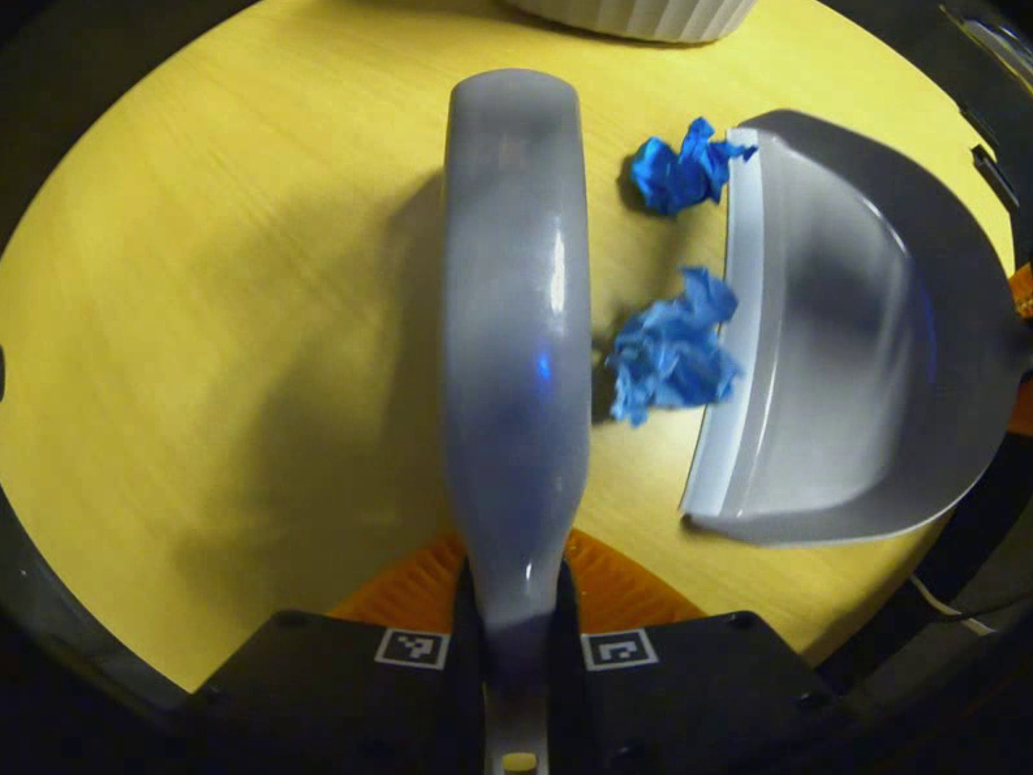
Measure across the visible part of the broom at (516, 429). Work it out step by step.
True size ≈ 3.4 cm
Endpoints: (443, 429), (589, 429)
Size in pixels = 589 - 443 = 146 px
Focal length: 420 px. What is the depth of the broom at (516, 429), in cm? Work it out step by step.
Depth = focal length × true size / size in pixels = 420 × 3.4 / 146 = 9.8 cm
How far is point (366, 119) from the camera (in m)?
0.159
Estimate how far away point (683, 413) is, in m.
0.153
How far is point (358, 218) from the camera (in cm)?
15.2
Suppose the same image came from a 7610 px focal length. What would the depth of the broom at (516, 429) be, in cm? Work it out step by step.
Depth = focal length × true size / size in pixels = 7610 × 3.4 / 146 = 177.2 cm
